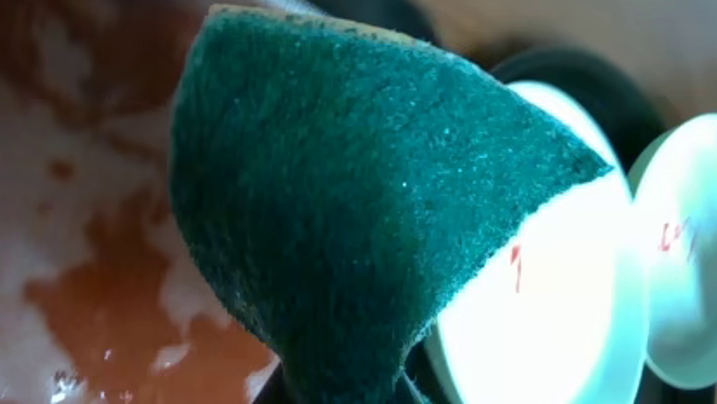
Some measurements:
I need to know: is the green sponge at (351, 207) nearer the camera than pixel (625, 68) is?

Yes.

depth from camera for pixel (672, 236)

It's roughly 0.397 metres from the lens.

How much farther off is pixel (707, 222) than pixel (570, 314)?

I'd say 0.103 metres.

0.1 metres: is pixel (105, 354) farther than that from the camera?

Yes.

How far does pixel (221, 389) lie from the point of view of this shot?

Around 0.188 metres.

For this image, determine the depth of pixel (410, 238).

Approximately 0.074 metres.

